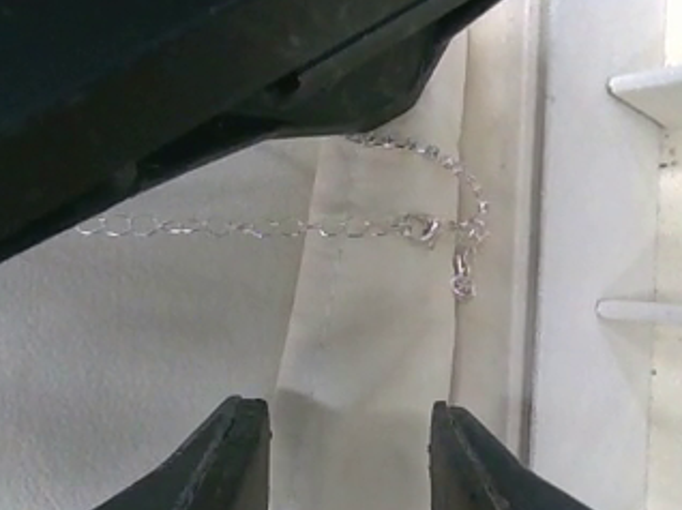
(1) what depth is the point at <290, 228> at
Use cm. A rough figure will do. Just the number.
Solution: 17
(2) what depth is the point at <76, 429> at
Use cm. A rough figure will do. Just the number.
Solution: 15
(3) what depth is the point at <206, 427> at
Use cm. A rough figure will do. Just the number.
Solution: 13
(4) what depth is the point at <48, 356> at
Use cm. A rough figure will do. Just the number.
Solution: 15
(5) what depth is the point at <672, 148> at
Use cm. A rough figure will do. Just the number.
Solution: 21
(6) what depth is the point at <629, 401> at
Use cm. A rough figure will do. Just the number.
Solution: 20
